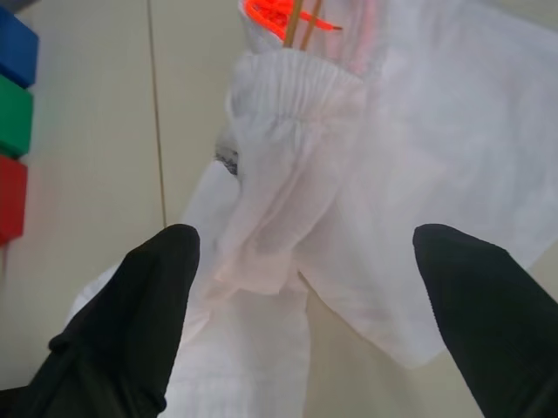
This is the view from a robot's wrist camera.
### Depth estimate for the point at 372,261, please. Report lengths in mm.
Roughly 228 mm from the viewpoint.

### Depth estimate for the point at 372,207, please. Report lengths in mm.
Roughly 240 mm from the viewpoint.

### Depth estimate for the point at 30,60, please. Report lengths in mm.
Roughly 527 mm from the viewpoint.

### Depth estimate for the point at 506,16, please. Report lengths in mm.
Roughly 262 mm from the viewpoint.

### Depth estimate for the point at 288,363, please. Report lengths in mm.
Roughly 226 mm from the viewpoint.

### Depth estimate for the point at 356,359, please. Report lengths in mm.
Roughly 214 mm from the viewpoint.

